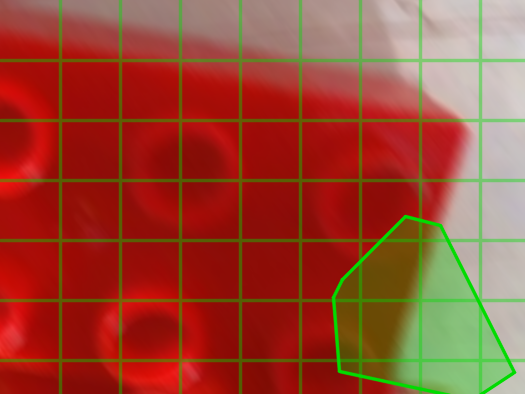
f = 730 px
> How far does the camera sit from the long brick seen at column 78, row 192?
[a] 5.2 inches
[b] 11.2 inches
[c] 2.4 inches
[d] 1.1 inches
[c] 2.4 inches
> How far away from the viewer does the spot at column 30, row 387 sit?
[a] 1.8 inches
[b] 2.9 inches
[b] 2.9 inches
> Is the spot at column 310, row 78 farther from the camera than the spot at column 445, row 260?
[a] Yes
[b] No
[b] No
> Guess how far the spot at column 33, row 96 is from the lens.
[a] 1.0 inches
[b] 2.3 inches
[b] 2.3 inches
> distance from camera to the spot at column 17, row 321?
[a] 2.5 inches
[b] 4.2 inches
[a] 2.5 inches
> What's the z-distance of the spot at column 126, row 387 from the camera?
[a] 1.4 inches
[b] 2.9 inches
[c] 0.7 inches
[b] 2.9 inches
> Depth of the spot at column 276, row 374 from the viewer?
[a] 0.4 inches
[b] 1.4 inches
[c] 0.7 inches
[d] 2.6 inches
[d] 2.6 inches
